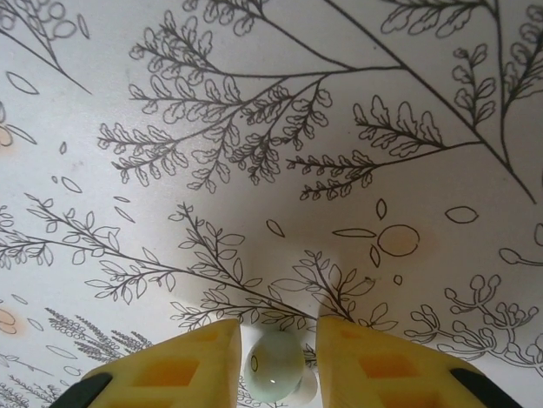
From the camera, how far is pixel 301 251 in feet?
0.267

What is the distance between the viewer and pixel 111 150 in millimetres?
75

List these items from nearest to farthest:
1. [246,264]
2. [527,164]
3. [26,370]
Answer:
1. [527,164]
2. [246,264]
3. [26,370]

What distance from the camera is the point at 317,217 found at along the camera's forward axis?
76 millimetres

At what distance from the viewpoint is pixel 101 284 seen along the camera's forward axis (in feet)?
0.326

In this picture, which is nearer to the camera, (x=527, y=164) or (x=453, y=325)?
(x=527, y=164)

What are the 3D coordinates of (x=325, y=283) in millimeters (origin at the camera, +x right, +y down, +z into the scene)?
(14, 20, 85)

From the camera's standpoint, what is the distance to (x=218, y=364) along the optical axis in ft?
0.220

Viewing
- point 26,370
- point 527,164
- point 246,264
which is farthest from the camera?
point 26,370

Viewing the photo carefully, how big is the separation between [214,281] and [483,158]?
0.225ft

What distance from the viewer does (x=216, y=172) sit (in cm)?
7.4

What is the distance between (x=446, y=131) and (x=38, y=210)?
97mm

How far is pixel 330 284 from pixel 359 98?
4.6 centimetres

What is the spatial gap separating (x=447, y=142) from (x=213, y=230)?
5.4 centimetres

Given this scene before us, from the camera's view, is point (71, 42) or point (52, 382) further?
point (52, 382)

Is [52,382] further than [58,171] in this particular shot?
Yes

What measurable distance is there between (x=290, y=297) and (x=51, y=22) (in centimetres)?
7.9

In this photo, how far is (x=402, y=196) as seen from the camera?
70mm

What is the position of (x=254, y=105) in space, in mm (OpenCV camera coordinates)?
(-3, -19, 65)

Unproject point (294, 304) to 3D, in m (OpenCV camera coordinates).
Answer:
(0.006, 0.027, 0.091)

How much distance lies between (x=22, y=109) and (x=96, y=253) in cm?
4.0

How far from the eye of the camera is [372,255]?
7.9 centimetres

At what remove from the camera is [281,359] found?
0.301 feet
